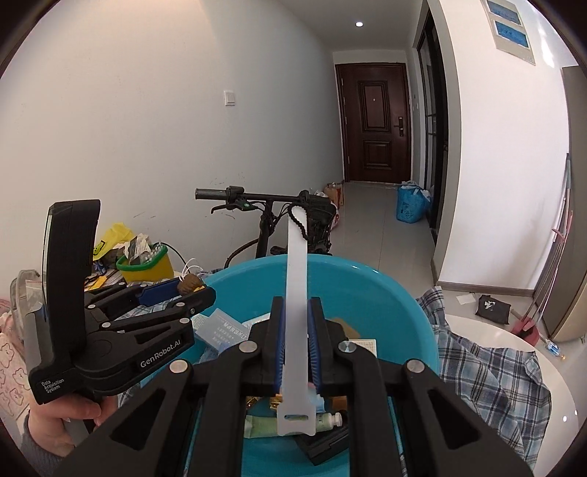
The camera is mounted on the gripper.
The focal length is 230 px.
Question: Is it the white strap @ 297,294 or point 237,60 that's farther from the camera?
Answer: Between the white strap @ 297,294 and point 237,60, the greater distance from the camera belongs to point 237,60.

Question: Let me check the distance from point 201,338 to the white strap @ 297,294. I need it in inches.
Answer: The vector from point 201,338 to the white strap @ 297,294 has a length of 7.5 inches.

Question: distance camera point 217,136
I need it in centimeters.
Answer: Point 217,136 appears at a camera distance of 105.1 centimeters.

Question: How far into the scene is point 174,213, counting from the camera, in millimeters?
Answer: Point 174,213 lies at roughly 892 millimeters from the camera.

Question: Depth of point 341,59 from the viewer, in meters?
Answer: Measured from the camera, point 341,59 is 2.809 meters away.

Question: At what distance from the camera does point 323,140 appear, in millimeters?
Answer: In this image, the depth of point 323,140 is roughly 2670 millimeters.

